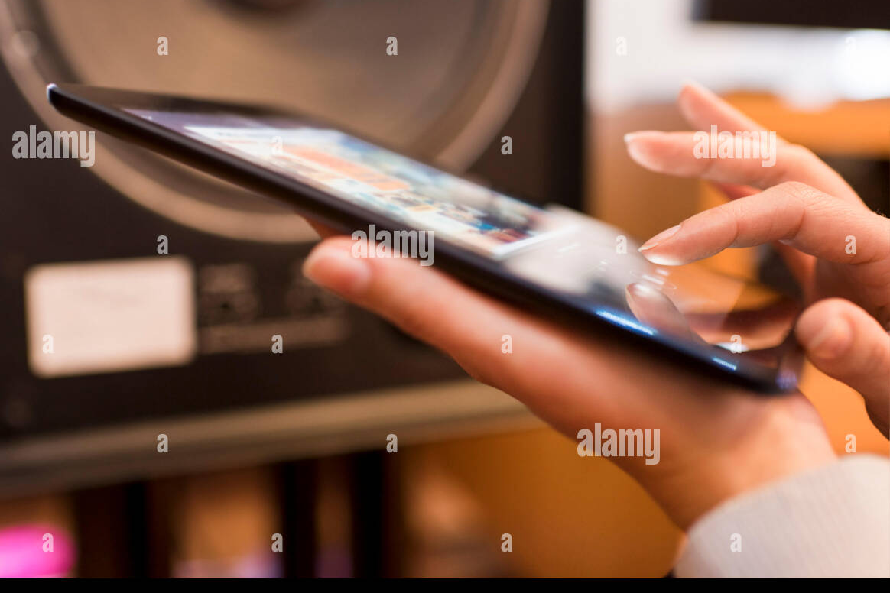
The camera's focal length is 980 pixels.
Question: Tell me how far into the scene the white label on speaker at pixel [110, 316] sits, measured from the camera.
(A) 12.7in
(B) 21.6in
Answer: B

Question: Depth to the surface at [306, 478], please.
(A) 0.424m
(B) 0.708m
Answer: B

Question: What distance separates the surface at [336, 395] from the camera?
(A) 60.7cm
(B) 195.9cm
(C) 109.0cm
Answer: A

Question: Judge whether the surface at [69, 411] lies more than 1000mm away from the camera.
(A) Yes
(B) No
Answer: B

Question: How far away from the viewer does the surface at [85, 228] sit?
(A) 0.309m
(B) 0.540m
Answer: B

